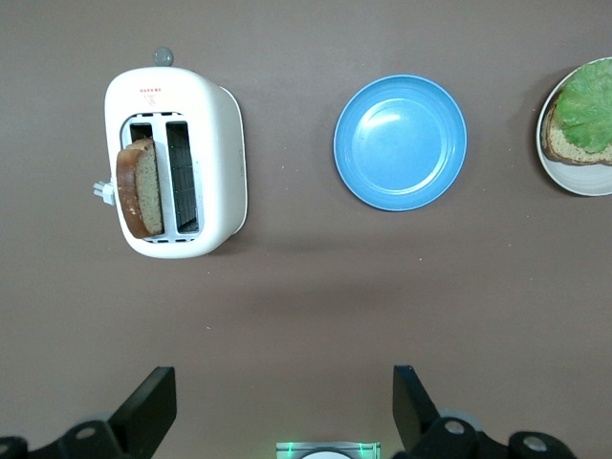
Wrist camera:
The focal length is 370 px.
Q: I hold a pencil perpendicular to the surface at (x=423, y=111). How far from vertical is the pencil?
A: 3 degrees
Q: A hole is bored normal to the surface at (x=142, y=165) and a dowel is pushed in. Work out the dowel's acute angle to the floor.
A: 2 degrees
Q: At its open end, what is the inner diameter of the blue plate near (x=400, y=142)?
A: 18.4 cm
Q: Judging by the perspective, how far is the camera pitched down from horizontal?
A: 78 degrees
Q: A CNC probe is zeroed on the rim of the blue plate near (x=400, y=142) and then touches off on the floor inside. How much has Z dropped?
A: 1.4 cm
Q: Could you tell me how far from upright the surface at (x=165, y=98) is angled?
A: 84 degrees
